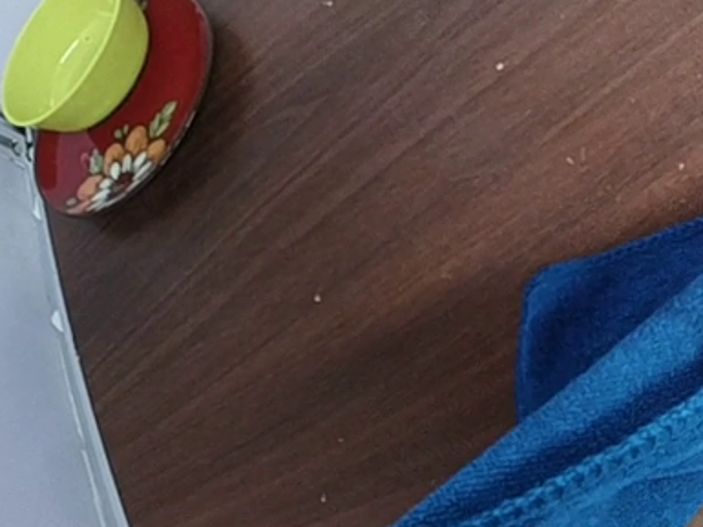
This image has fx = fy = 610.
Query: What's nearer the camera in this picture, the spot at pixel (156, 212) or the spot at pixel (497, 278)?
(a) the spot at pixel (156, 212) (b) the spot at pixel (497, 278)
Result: b
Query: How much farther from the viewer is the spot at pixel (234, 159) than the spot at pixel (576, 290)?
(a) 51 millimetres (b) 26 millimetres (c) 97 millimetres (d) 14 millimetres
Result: c
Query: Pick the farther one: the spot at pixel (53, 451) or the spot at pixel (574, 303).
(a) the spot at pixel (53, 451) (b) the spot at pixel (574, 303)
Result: a
